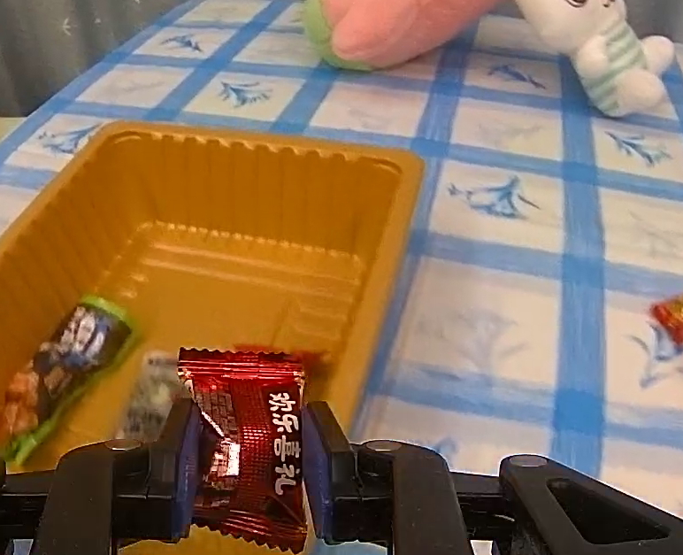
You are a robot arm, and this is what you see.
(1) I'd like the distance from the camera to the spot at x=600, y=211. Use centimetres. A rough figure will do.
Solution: 45
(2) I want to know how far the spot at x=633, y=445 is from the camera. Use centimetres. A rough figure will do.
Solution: 31
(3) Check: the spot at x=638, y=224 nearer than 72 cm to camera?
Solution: yes
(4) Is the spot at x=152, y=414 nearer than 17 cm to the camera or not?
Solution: no
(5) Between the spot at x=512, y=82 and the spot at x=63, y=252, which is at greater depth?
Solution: spot at x=512, y=82
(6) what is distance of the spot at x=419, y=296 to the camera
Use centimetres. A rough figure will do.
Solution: 39
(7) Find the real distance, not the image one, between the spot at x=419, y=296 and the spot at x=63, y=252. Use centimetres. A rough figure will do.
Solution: 21
